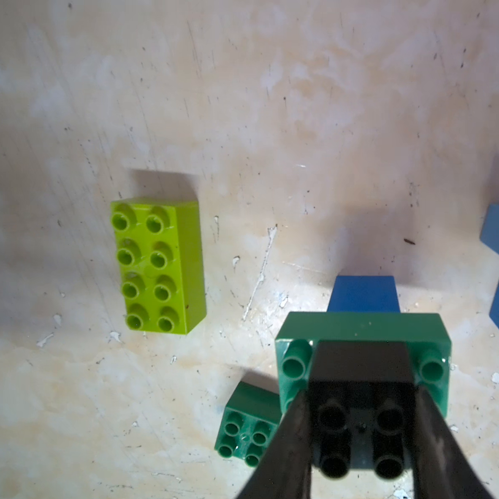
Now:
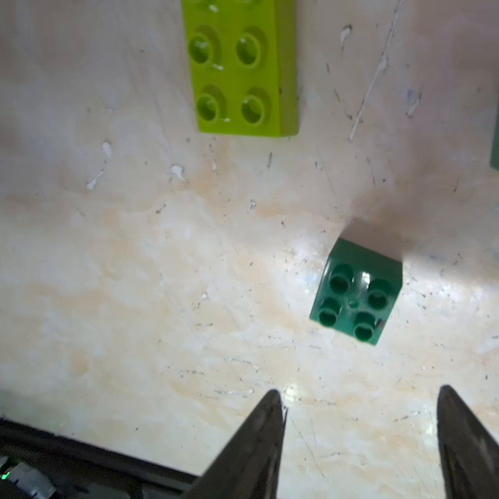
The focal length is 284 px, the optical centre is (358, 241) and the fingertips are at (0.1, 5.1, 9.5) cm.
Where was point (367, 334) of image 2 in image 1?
[254, 461]
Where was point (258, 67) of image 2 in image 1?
[170, 300]
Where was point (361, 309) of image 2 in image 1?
[251, 442]
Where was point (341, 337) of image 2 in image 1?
[240, 461]
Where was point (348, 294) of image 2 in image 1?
[240, 432]
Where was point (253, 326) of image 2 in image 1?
[176, 446]
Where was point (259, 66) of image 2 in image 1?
[170, 299]
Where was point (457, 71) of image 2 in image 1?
[309, 284]
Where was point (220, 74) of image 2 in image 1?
[143, 299]
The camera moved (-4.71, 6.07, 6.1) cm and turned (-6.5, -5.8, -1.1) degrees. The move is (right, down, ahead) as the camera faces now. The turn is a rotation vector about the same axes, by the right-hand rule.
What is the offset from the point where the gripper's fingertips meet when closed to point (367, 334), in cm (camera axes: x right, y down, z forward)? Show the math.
Match in image 1: (254, 461)
Lens distortion: small
Without the rotation = (254, 461) rotated by (6.5, 5.8, 1.1) degrees = (288, 406)
Disparity in x = 288 - 367 = -79 px
Pixels from centre = 288 - 358 = -70 px
Depth = (focal length × move right - pixels from centre × move ahead) / disparity = (284 × (-4.71) - (-70) × 6.1) / (-79) = (-1337.64 - (-427)) / (-79) = -910.64 / (-79) = 11.5 cm
Right of the camera ≈ 0.4 cm
Down from the camera ≈ 3.5 cm
From the fingertips = (right, down, depth) - fingertips = (0.4, 3.5, 11.5) - (0.1, 5.1, 9.5) = (0.3, -1.6, 2.0) cm
If I closed now, would that point be between the fingertips? no
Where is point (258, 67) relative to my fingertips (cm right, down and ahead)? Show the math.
Match in image 1: (170, 300)
Lens distortion: small, but non-square pixels can throw off triangulation
Estimated depth ≈ 9.2 cm
Right of the camera ≈ -3.2 cm
Down from the camera ≈ -5.3 cm
From the fingertips = (right, down, depth) - fingertips = (-3.2, -5.3, 9.2) - (0.1, 5.1, 9.5) = (-3.3, -10.4, -0.3) cm
If I closed now, would that point be between the fingertips? no
